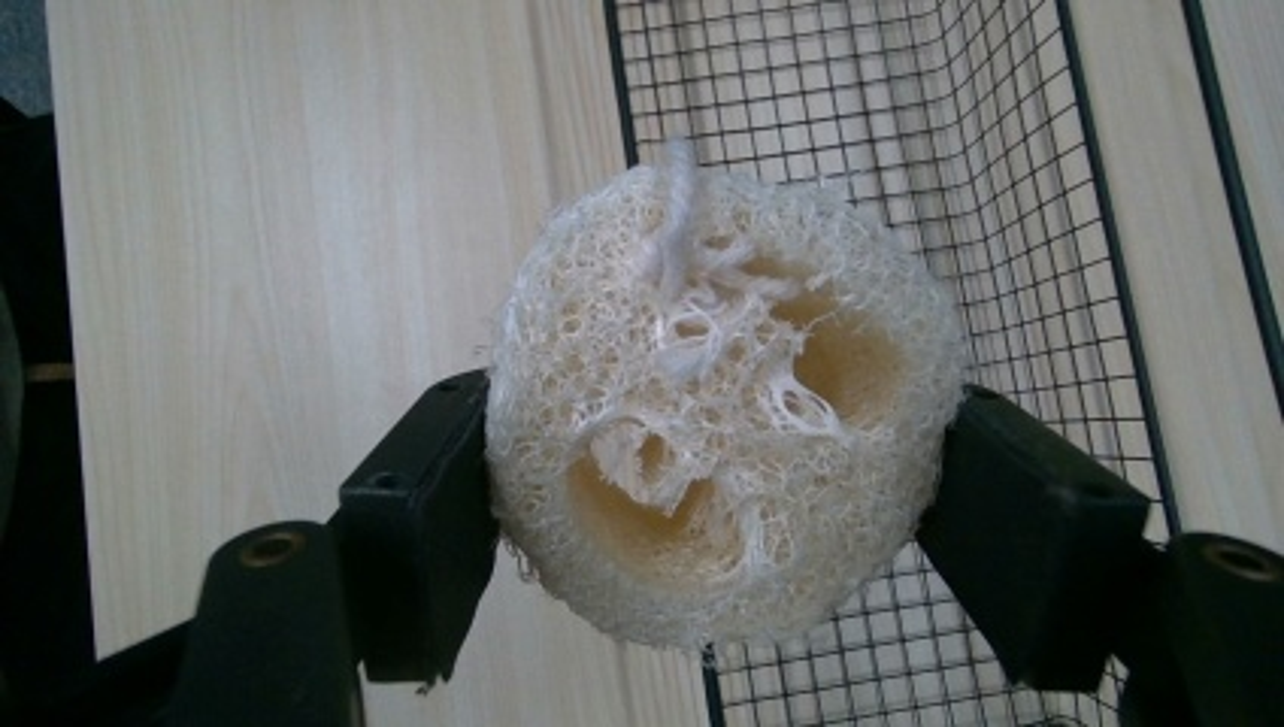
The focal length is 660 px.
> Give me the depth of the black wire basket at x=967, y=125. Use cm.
Approximately 28.6cm
